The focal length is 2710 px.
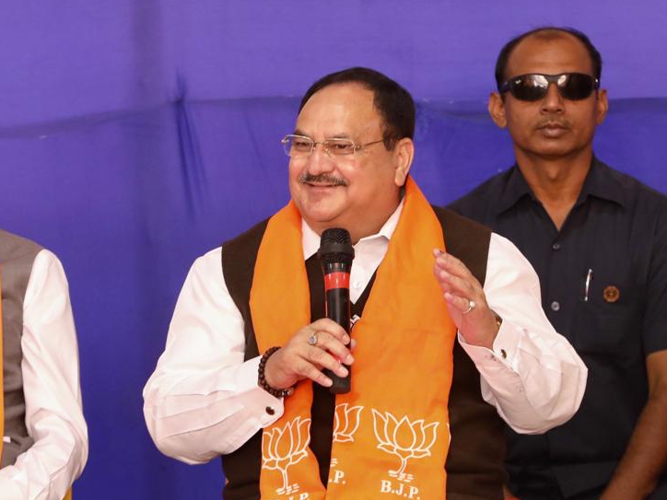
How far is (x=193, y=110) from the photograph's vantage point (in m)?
10.1

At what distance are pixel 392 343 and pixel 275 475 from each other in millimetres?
478

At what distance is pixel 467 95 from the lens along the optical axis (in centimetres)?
1013

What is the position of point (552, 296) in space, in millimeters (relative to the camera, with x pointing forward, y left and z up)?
(8809, -712, -153)

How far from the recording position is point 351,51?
10117 millimetres

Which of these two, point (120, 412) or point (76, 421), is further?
point (120, 412)

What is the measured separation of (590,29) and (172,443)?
11.6 ft

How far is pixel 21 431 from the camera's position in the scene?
771 centimetres

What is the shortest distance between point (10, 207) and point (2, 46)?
1.95ft

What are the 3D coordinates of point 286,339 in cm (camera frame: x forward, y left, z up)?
(706, 12, -23)

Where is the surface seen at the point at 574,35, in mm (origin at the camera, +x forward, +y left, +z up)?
(9117, -811, 723)

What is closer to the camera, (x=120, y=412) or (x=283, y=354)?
(x=283, y=354)

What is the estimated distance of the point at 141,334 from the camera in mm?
10037

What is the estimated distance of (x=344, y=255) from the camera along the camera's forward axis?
6.52m

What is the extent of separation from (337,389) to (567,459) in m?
2.38

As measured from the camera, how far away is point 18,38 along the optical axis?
10017 mm

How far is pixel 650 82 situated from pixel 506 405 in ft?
11.0

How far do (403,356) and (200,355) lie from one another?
582 mm

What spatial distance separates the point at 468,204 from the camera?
910cm

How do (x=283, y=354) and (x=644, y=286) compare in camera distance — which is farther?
(x=644, y=286)

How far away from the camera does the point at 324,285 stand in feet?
23.1
